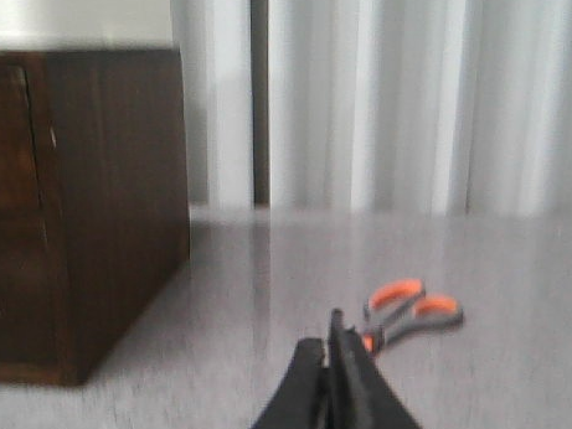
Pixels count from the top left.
**Question:** Tell me if point (62, 260) is farther away than point (526, 270). (Y/N)
**Answer:** N

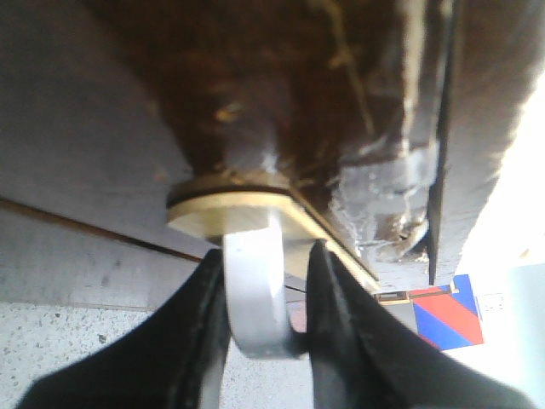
**Question:** Tell me if point (203, 272) is farther away than point (106, 388). (Y/N)
**Answer:** Y

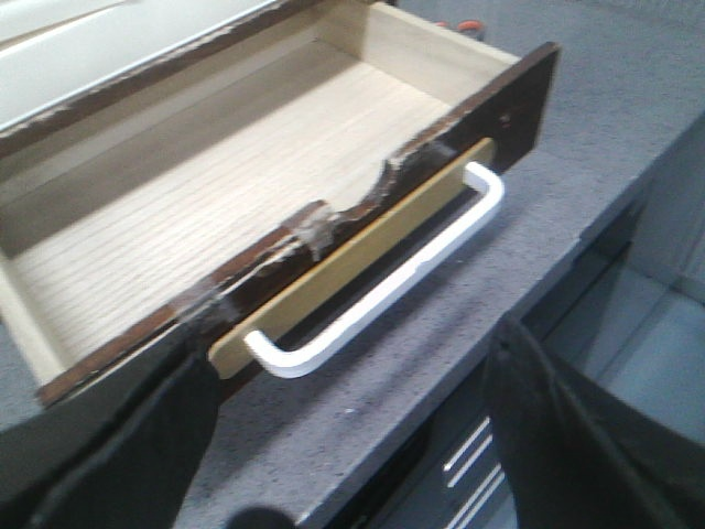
**Question:** Tell me if point (253, 326) is farther away than point (657, 67). (Y/N)
**Answer:** N

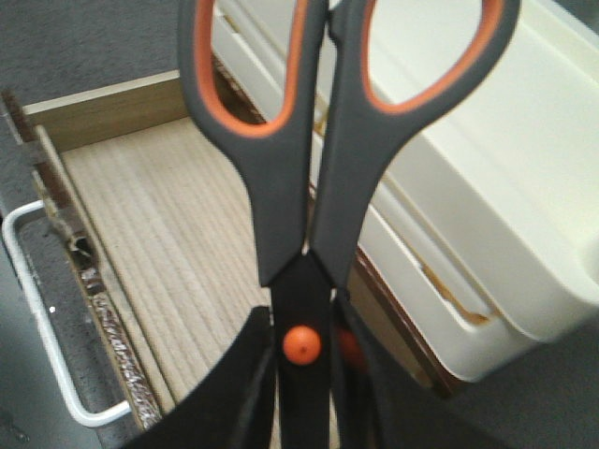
**Question:** Tell me if point (192, 264) is farther away than point (336, 353). (Y/N)
**Answer:** Y

